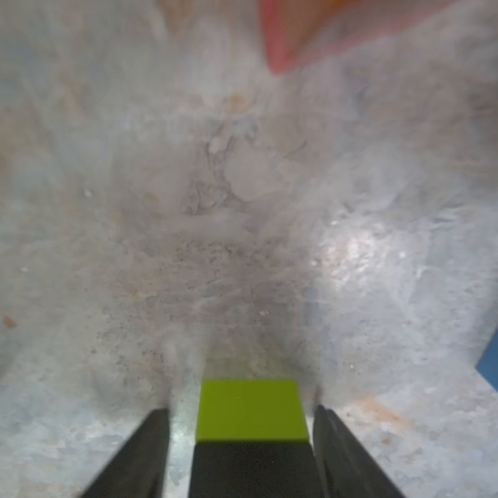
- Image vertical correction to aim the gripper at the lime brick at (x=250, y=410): Up
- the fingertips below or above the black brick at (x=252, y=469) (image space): Above
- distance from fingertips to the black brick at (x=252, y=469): 3.1 cm
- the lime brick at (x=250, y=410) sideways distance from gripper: Right: 0.2 cm
